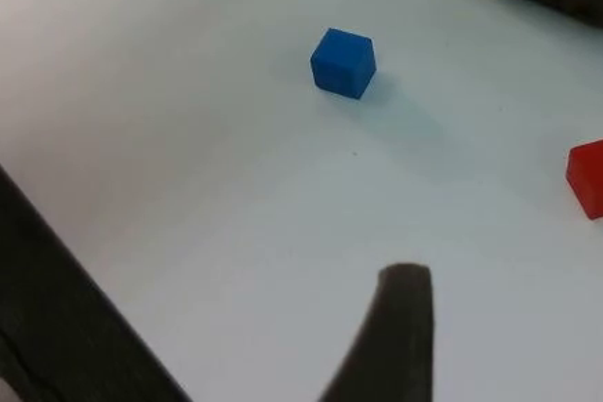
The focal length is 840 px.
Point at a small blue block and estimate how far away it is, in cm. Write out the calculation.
Position in the image: (341, 62)
Opposite edges: (312, 54), (374, 72)
Size in the image = sqrt((374 - 312)**2 + (72 - 54)**2) = 65 px
Real size ~ 4.1 cm
Distance = focal length * real size / size in the image = 840 * 4.1 / 65 = 53.0 cm
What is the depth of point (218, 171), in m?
0.485
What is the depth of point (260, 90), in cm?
52.4
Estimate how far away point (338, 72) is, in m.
0.500
